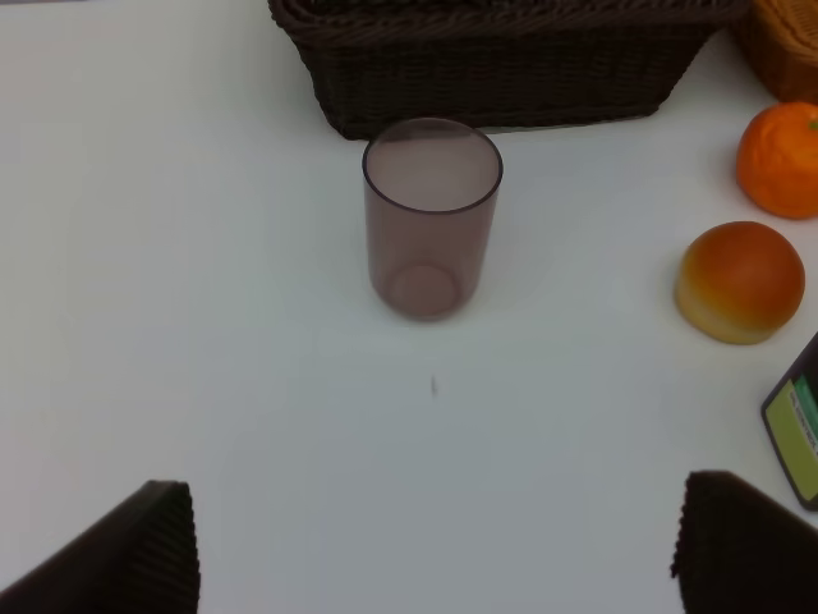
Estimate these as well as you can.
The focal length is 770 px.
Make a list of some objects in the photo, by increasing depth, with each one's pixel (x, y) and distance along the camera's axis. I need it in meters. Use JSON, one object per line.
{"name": "translucent brown cup", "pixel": [431, 187], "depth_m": 0.402}
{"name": "round bread bun", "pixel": [738, 283], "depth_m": 0.405}
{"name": "dark brown wicker basket", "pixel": [372, 65], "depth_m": 0.462}
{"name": "orange fruit", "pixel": [777, 152], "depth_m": 0.471}
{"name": "light brown wicker basket", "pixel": [779, 39], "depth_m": 0.522}

